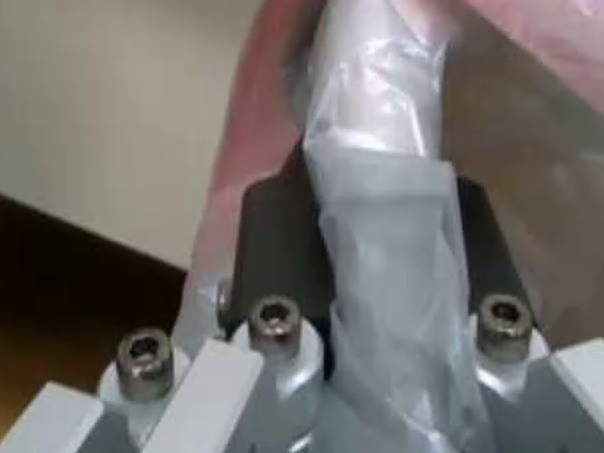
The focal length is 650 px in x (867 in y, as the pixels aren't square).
Who's farther from the camera here, the surface at (108,192) or the surface at (23,260)?
(1) the surface at (108,192) (2) the surface at (23,260)
2
Let me know the depth of the surface at (130,95).
(1) 0.30 m (2) 0.17 m
1
How far does the camera sit from the surface at (103,115)?
(1) 0.30 m (2) 0.17 m
1
